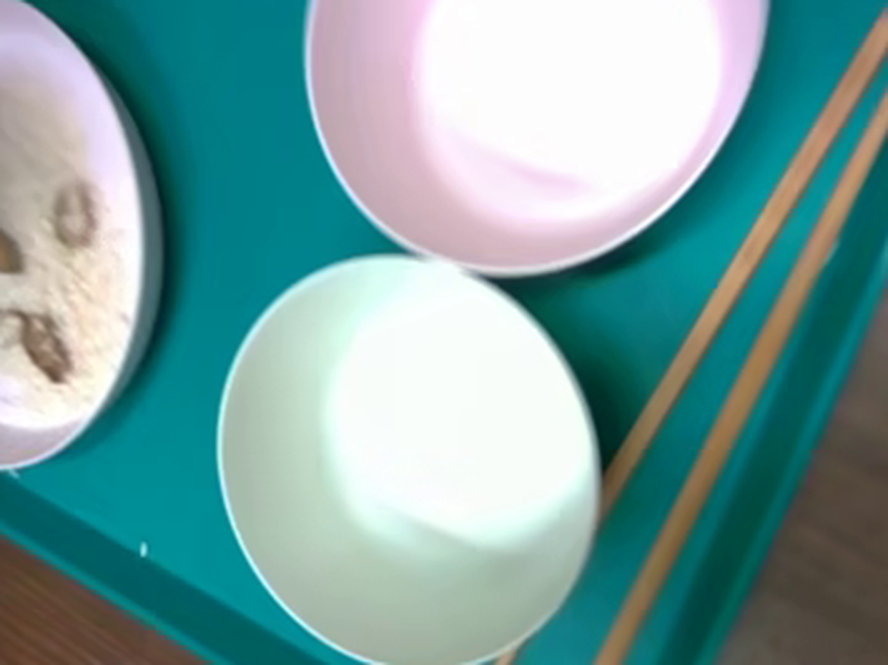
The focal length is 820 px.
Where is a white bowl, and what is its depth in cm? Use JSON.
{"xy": [407, 430], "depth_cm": 27.3}
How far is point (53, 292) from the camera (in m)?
0.318
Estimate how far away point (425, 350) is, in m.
0.254
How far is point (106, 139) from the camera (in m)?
0.302
